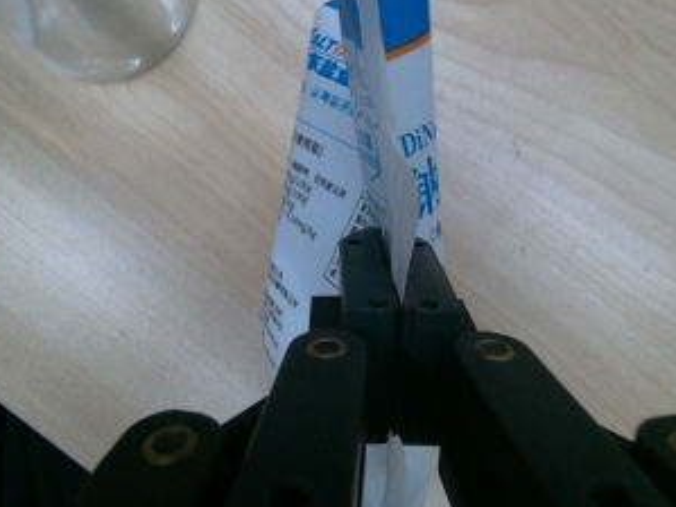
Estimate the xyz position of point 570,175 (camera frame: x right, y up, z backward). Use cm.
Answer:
(10.0, 3.3, -21.0)

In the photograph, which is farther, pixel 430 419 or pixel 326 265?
pixel 326 265

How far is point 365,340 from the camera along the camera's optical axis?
0.081m

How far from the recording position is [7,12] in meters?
0.209

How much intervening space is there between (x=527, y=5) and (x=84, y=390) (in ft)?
0.819

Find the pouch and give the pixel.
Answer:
(360,166)

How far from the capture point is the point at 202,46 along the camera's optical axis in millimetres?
210

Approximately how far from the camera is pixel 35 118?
0.207 metres

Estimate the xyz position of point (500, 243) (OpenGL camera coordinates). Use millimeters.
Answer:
(69, 4, -208)

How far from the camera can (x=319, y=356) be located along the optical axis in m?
0.071

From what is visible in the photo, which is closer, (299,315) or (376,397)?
(376,397)

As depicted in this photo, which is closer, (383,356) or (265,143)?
(383,356)

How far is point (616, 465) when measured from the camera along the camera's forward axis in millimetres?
51

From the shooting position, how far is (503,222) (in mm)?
208

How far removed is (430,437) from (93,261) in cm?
17.3

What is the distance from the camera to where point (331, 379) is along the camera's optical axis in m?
0.065

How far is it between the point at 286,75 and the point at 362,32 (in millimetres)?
131

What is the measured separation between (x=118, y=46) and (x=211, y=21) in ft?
0.134
